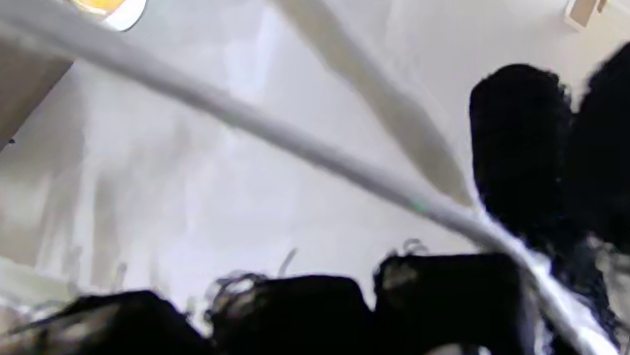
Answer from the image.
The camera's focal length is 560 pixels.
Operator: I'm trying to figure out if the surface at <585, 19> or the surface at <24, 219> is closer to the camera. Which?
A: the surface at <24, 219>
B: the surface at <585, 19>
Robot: A
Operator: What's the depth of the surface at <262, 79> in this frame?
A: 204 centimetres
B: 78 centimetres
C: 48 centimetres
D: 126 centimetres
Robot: C
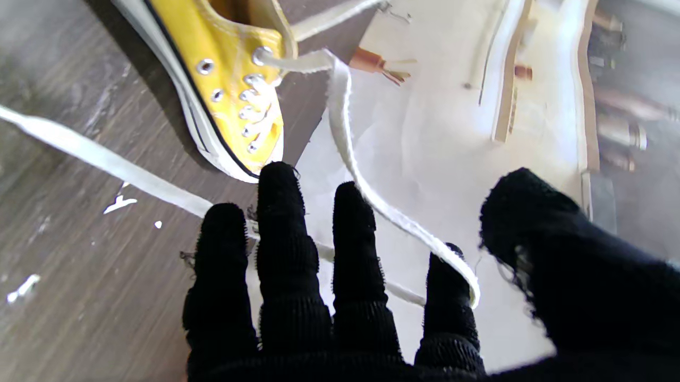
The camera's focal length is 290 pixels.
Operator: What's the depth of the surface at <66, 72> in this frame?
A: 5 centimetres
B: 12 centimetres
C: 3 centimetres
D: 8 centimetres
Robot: B
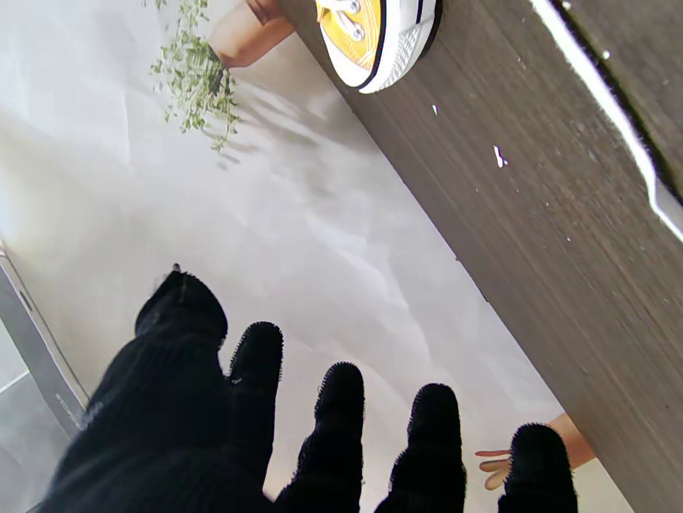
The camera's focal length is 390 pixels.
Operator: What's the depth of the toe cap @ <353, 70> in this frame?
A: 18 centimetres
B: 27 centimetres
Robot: B
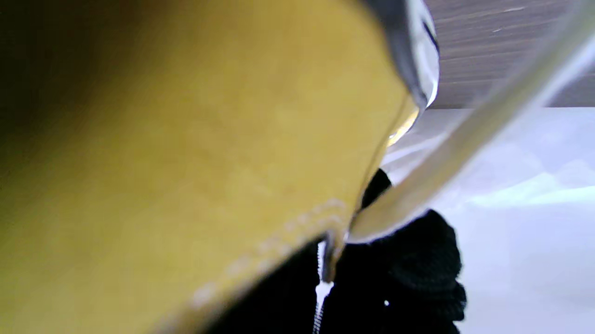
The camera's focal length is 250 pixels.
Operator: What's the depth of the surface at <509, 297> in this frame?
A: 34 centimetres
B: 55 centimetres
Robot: A
